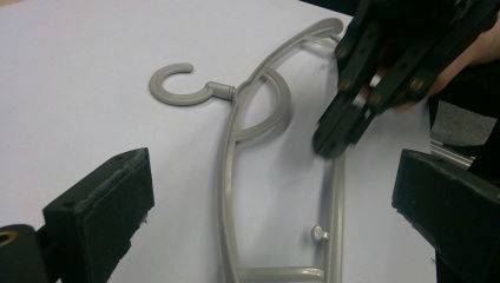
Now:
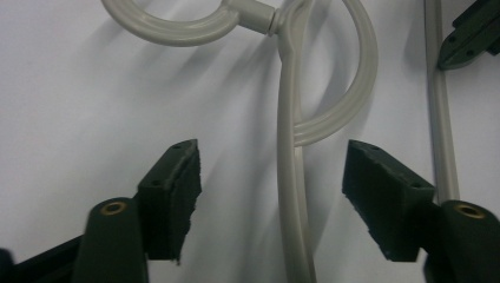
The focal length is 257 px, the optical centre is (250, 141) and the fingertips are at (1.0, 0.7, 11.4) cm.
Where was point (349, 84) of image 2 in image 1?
[270, 114]
